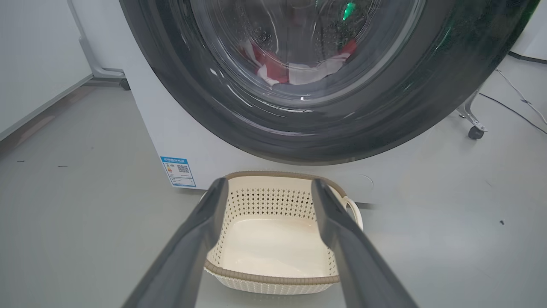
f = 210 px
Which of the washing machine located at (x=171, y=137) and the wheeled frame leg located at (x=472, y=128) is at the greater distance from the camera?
the wheeled frame leg
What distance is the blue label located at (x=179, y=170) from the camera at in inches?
approx. 20.3 inches
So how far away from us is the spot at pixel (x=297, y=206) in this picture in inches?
approx. 20.2 inches
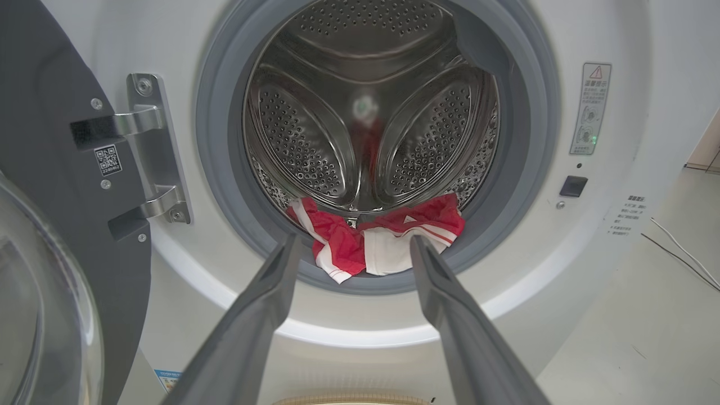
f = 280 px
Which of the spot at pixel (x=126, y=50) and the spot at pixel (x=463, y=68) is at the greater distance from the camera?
the spot at pixel (x=463, y=68)
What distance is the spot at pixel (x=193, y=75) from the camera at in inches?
approx. 8.3 inches
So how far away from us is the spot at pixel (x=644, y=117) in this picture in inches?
approx. 8.4 inches
